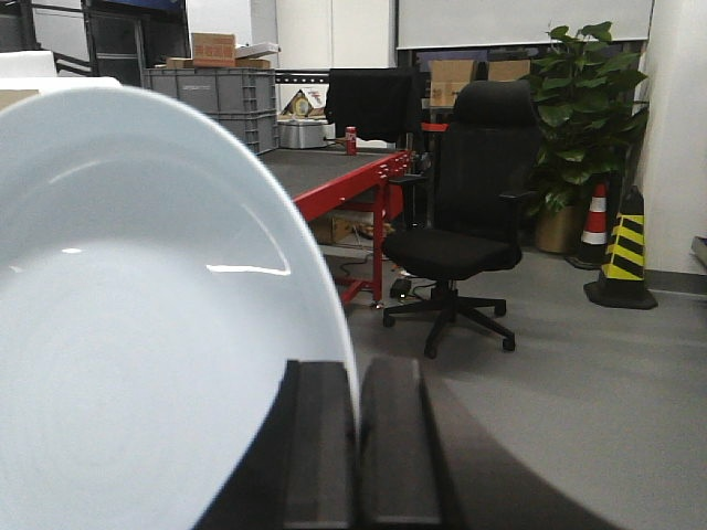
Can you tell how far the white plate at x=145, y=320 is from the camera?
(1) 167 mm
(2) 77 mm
(1)
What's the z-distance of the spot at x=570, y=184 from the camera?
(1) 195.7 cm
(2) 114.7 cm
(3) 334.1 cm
(3)
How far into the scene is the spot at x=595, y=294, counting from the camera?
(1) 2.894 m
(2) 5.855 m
(1)
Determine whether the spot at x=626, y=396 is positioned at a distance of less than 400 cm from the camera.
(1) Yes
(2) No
(1)
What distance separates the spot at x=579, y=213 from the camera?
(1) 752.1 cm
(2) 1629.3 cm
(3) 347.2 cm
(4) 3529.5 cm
(3)
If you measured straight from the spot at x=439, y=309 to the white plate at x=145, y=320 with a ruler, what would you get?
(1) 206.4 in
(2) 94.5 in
(2)
